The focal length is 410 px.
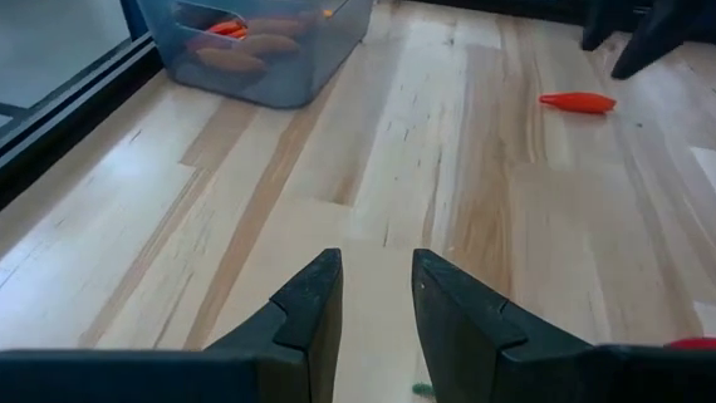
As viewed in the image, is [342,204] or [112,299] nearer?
[112,299]

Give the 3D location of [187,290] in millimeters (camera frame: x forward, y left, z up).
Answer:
(190, 81, -42)

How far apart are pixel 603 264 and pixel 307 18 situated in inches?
8.87

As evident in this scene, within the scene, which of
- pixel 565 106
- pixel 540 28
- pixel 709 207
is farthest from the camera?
pixel 540 28

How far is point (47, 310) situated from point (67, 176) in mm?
92

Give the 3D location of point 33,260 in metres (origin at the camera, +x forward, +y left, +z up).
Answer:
(0.194, 0.161, -0.029)

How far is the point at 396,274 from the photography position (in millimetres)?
206

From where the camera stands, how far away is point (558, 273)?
0.214 metres

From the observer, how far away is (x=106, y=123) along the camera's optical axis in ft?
0.890

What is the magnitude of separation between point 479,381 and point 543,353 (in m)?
0.014

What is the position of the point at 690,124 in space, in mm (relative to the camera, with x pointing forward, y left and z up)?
(320, -257, 59)

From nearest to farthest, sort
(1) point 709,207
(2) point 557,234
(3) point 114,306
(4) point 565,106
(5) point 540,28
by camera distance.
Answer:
(3) point 114,306 < (2) point 557,234 < (1) point 709,207 < (4) point 565,106 < (5) point 540,28

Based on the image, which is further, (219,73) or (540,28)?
(540,28)

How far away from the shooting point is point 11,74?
1.852 m

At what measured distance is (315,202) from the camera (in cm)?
23.5

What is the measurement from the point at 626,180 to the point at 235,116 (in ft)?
0.877

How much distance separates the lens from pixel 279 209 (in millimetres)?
230

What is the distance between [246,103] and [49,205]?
0.141 metres

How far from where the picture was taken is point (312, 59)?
0.918 feet

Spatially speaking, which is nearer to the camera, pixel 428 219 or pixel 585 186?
pixel 428 219

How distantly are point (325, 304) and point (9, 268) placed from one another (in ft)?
0.663

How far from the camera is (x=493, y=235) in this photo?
0.229 metres

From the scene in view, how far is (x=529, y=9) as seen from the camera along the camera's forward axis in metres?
0.442
